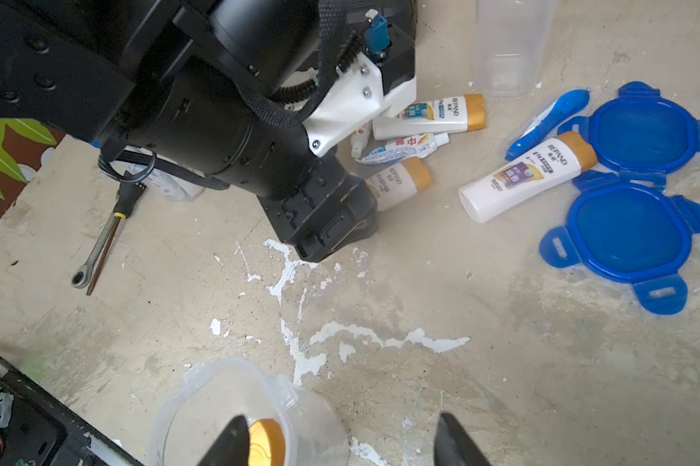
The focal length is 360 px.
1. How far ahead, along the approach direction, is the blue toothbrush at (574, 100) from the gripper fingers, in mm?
The approach-axis offset between the TCP and the blue toothbrush at (574, 100) is 316 millimetres.
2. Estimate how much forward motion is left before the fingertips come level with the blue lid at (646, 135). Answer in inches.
For the fingertips to be even with the blue lid at (646, 135), the arm must advance 10.8 inches.
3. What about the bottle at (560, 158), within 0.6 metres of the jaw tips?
Yes
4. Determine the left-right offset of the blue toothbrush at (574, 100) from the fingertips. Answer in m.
The arm's lateral step to align the jaws with the blue toothbrush at (574, 100) is 0.233 metres right.
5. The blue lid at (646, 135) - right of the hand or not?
Yes
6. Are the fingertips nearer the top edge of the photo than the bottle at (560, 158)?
No.
